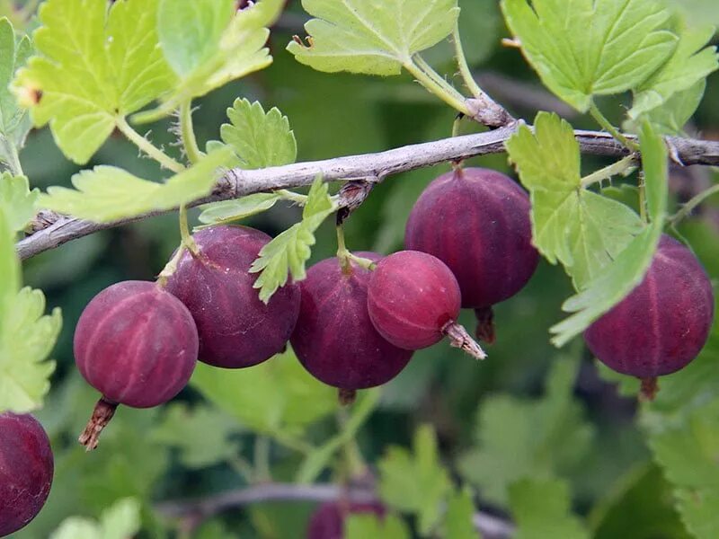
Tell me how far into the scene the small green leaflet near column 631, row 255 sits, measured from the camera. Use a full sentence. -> The distance from the camera to the small green leaflet near column 631, row 255 is 0.159 m.
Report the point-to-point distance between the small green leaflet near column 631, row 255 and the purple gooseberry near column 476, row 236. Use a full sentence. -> A string stretched from the small green leaflet near column 631, row 255 to the purple gooseberry near column 476, row 236 would measure 0.027 m.
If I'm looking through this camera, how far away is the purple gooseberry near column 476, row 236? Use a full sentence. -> The image puts the purple gooseberry near column 476, row 236 at a depth of 0.180 m.
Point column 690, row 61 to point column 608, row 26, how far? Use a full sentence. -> Point column 608, row 26 lies at a distance from point column 690, row 61 of about 0.012 m.
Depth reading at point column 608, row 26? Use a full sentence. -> Point column 608, row 26 is at a depth of 0.172 m.
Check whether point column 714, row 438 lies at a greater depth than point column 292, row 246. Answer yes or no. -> yes
